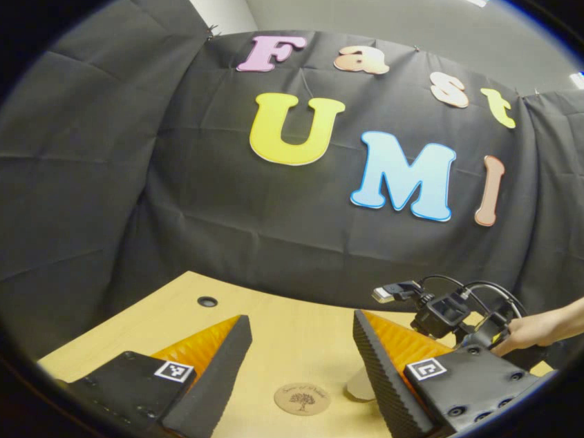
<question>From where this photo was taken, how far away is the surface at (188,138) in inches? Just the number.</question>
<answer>32.7</answer>
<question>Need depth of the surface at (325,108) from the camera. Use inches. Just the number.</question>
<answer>30.7</answer>
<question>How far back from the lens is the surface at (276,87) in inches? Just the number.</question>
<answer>32.0</answer>
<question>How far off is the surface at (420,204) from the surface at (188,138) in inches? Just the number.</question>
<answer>39.5</answer>
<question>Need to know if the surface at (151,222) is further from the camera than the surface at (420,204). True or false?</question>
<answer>True.</answer>
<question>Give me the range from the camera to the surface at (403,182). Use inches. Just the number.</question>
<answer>29.2</answer>
